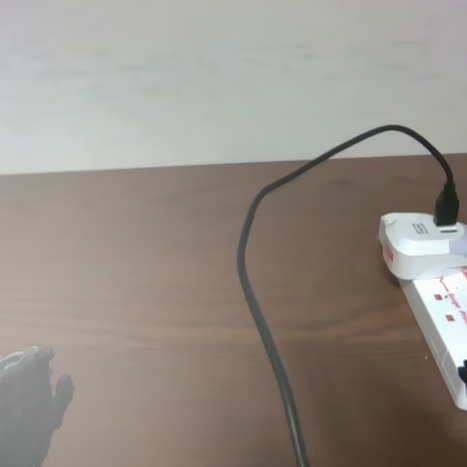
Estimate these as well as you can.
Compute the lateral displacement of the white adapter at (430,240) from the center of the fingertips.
Right 138 millimetres
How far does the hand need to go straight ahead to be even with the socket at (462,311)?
180 millimetres
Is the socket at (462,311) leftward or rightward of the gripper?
Right
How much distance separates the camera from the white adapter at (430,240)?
326 millimetres
